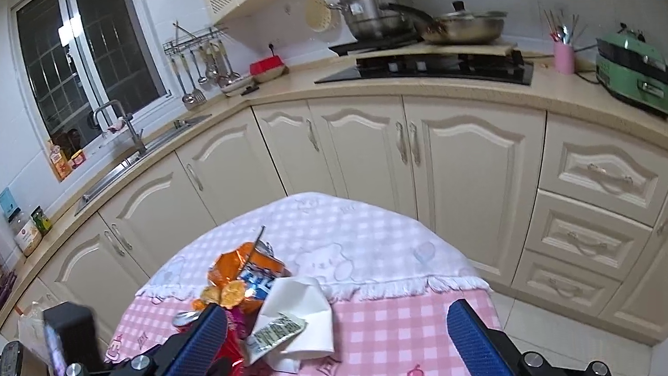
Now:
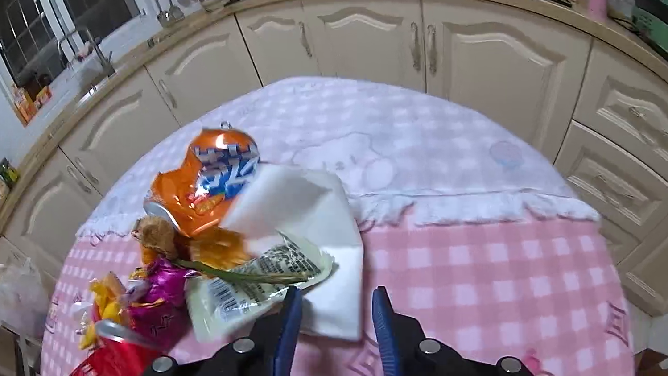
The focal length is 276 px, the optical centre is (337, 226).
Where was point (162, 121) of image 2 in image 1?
[190, 202]
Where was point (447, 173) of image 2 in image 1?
[383, 268]
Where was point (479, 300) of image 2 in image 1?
[388, 338]
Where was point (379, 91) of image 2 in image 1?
[353, 209]
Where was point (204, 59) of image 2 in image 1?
[226, 148]
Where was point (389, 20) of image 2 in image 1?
[379, 120]
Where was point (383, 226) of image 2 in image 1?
[342, 301]
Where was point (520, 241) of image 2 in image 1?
[420, 306]
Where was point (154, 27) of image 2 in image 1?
[179, 108]
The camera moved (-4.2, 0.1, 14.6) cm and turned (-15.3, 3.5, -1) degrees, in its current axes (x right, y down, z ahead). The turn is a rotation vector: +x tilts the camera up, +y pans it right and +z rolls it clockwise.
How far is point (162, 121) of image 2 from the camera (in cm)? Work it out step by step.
Match in image 1: (190, 202)
Lens distortion: too large to triangulate
Estimated depth ≈ 85.5 cm
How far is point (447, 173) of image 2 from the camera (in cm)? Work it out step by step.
Match in image 1: (383, 268)
Lens distortion: too large to triangulate
Estimated depth ≈ 17.8 cm
